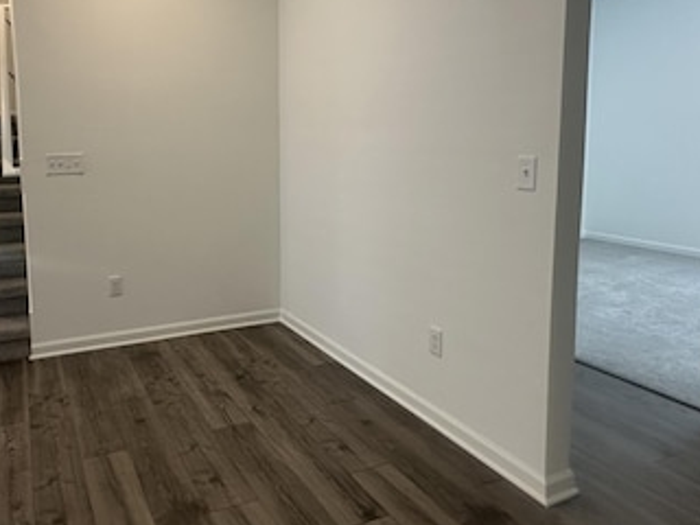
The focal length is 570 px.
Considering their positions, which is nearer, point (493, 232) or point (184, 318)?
point (493, 232)

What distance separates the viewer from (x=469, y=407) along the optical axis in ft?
8.50

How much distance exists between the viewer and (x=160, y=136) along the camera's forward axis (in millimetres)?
3294

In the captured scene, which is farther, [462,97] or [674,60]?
[674,60]

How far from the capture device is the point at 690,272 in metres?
5.80

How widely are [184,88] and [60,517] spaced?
7.89ft

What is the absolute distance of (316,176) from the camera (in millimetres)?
3443

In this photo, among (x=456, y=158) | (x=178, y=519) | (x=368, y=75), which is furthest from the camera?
(x=368, y=75)

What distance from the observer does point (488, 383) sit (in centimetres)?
248

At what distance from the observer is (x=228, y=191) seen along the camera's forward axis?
363cm

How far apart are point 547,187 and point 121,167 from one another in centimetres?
235

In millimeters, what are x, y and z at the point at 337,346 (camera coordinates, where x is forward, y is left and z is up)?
(3441, 110, -467)

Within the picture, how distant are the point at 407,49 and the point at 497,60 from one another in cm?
54

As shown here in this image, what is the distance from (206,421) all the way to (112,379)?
707 mm

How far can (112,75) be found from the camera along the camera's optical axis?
306 cm

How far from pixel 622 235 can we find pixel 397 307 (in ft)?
16.8

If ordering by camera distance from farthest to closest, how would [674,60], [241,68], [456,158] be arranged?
[674,60] > [241,68] > [456,158]

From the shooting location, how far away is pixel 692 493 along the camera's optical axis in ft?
8.02

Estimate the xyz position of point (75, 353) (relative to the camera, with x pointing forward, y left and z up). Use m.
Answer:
(3.27, 1.67, -0.55)

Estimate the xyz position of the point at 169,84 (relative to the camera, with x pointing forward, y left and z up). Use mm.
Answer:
(3252, 1120, 1106)

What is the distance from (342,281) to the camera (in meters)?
3.34

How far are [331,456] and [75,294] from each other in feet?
5.98

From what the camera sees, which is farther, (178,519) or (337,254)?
(337,254)
